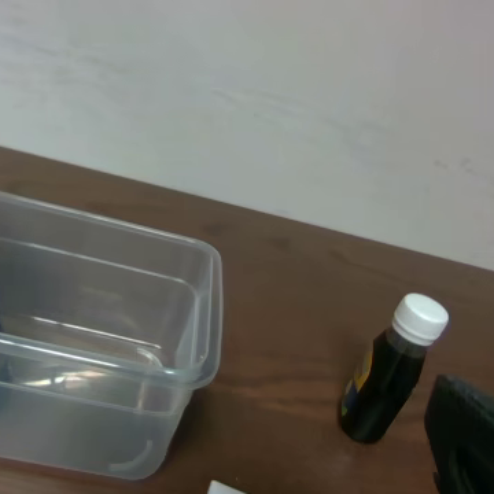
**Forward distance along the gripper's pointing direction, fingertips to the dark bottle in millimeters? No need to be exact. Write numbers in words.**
One hundred sixty millimetres

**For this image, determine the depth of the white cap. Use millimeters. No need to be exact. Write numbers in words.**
Two hundred seventy-eight millimetres

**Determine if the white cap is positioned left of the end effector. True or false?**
False

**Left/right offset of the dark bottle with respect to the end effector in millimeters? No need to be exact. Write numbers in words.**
One hundred sixteen millimetres right

